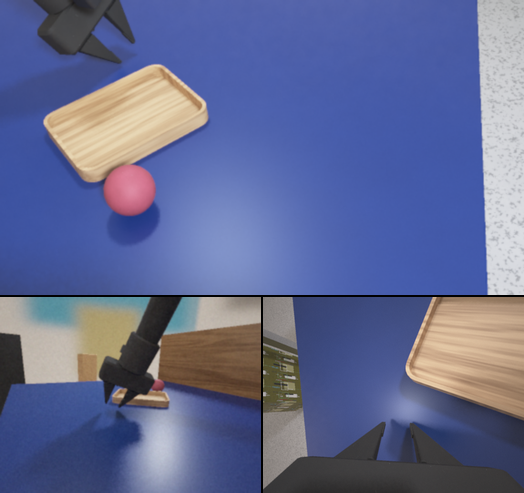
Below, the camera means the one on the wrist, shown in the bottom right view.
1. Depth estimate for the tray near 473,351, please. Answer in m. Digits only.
0.115
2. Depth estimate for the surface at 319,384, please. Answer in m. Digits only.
0.227
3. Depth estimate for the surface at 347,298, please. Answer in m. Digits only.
0.212
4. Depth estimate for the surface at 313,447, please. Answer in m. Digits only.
0.217
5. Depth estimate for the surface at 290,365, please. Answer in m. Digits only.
1.536
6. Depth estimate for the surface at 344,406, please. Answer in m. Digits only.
0.191
